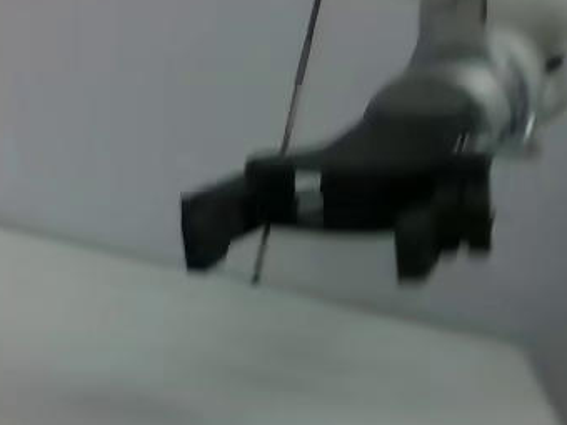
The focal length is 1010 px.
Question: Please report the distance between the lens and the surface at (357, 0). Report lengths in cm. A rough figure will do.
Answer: Depth: 80 cm.

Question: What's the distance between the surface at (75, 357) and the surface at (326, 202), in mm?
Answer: roughly 307 mm

